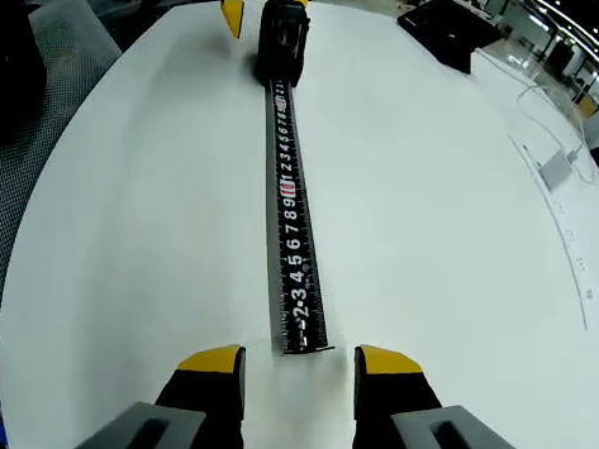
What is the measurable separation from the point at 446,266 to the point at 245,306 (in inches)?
5.74

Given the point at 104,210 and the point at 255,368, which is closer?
the point at 255,368

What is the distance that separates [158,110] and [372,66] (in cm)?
27.5

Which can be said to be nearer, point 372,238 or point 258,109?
point 372,238

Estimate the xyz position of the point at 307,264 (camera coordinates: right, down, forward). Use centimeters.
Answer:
(0.4, 2.4, 15.5)

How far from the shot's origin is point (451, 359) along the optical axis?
0.478 feet

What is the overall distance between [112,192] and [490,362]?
31.8cm

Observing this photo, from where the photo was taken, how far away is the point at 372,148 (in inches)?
8.86

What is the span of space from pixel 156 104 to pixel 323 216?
7.97 inches

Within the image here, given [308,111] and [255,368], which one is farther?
[308,111]

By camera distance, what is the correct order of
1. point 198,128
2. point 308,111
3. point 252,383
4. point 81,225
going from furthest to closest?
point 308,111 > point 198,128 > point 81,225 > point 252,383

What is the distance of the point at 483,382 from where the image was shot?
138mm

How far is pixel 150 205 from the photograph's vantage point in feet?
0.558

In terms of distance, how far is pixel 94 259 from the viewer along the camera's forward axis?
144mm

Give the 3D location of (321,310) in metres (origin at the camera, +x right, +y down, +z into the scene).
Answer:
(0.012, 0.048, 0.143)

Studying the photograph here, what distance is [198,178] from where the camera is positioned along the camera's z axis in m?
0.186

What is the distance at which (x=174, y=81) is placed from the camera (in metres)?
0.246

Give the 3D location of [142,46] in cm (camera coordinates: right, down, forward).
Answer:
(-24.7, -27.7, 29.7)

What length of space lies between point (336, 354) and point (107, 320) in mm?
143

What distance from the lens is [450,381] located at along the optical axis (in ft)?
0.454

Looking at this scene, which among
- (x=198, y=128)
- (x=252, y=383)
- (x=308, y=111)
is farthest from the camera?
(x=308, y=111)

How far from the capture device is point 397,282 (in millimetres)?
168

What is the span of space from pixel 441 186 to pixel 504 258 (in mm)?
92
